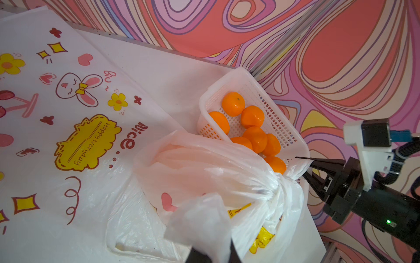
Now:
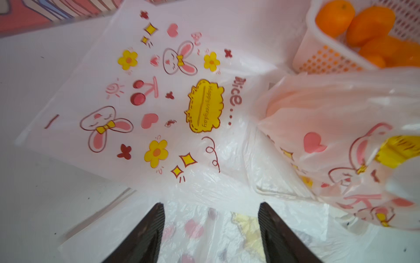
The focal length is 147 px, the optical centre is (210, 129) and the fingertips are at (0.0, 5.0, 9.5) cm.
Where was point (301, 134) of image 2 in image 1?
[160, 192]
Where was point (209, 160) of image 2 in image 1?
[64, 206]
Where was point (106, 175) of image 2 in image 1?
out of view
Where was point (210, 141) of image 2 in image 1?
[77, 183]
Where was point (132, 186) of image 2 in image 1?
out of view
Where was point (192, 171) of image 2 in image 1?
[24, 220]
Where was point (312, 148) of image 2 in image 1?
[167, 206]
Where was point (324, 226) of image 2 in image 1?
out of view
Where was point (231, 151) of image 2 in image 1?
[101, 197]
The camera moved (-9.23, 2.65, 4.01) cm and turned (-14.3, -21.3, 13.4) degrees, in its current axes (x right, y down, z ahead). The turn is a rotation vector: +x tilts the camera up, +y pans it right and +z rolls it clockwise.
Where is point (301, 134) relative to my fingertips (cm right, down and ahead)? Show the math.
Same point in image 1: (160, 192)
Lens distortion: small
Corrected for the turn = (160, 192) rotated by (14.3, 21.3, -13.4) degrees = (228, 153)
Shift in x = 228 - 301 = -73 px
Pixels from centre = 228 - 210 = 18 px
Depth = (focal length * move right - pixels from centre * move ahead) / shift = (147 * (-9.23) - 18 * 4.01) / (-73) = (-1356.81 - 72.18) / (-73) = -1428.99 / (-73) = 19.6 cm
Right of the camera = (x - centre x) * depth / focal length = (301 - 210) * 19.6 / 147 = 12.1 cm
Down from the camera = (y - centre y) * depth / focal length = (134 - 129) * 19.6 / 147 = 0.7 cm
From the fingertips = (right, down, depth) - fingertips = (12.1, 0.7, 19.6) - (0.0, 5.0, 9.5) = (12.1, -4.3, 10.1) cm
Between the fingers? no
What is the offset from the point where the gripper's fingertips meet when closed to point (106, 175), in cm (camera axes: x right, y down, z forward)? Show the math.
Same point in image 1: out of view, so can't triangulate
Estimated depth: about 22.2 cm
Right of the camera: about -15.8 cm
Down from the camera: about 6.5 cm
From the fingertips = (right, down, depth) - fingertips = (-15.8, 6.5, 22.2) - (0.0, 5.0, 9.5) = (-15.8, 1.5, 12.7) cm
Between the fingers? no
